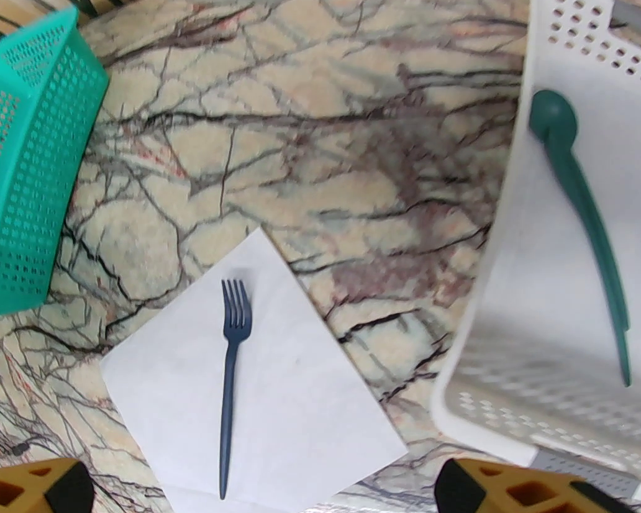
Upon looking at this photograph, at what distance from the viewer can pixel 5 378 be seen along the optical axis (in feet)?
1.259

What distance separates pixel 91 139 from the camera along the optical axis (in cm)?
39.8

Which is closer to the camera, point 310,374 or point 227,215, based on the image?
point 310,374

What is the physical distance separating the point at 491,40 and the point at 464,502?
33.1cm

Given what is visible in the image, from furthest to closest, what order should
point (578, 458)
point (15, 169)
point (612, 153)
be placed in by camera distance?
point (15, 169)
point (612, 153)
point (578, 458)

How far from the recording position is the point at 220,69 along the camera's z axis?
35.9 centimetres

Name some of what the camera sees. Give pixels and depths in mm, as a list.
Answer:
- green spoon [579,210]: 244 mm
- fork [231,377]: 295 mm
- white basket [536,428]: 202 mm

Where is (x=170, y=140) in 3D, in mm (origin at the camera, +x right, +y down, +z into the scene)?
(-137, -108, 360)

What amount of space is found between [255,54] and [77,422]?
398 millimetres

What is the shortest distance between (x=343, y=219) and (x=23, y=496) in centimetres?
26.5

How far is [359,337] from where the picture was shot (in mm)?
280

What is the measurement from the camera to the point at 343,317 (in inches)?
11.26

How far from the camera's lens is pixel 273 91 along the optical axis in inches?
13.21

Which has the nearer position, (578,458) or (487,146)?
(578,458)

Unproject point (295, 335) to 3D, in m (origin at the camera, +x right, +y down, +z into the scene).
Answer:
(-0.017, 0.055, 0.291)

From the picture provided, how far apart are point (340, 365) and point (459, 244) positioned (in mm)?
115

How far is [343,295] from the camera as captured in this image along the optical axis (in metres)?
0.289

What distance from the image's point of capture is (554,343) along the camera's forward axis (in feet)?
0.781
